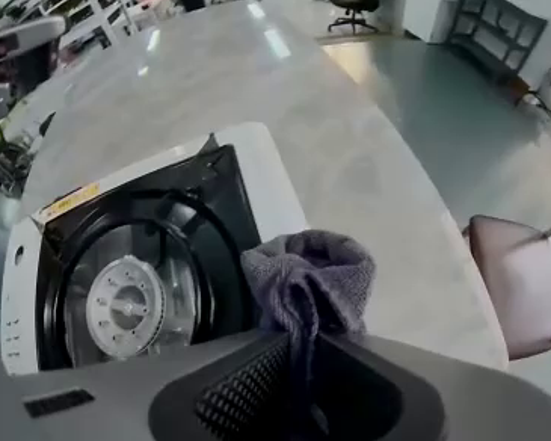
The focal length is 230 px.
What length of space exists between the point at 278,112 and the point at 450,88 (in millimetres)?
1834

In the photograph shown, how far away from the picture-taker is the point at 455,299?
0.176m

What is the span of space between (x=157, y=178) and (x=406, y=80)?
1888 millimetres

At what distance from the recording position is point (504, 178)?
92.1 cm

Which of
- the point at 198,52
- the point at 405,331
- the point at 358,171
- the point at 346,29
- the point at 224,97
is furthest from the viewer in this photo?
the point at 346,29

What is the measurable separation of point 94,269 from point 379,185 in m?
0.288

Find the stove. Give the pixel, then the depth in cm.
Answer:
(130, 277), 15.1 cm

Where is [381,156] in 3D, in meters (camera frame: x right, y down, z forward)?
(0.129, -0.080, 0.258)

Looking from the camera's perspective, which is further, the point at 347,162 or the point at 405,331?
the point at 347,162

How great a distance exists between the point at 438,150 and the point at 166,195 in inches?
55.48

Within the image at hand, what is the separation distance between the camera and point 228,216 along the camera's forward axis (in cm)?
15.6

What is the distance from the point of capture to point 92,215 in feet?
0.574

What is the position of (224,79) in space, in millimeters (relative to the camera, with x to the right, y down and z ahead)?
(-98, -253, 376)

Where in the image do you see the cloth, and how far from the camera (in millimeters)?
[308, 280], 89 millimeters

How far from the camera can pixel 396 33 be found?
6.431 ft

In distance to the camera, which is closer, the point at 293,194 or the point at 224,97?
the point at 293,194

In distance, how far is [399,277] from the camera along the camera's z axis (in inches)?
7.74

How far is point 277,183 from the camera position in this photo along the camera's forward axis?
167mm

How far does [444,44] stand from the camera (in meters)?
1.574
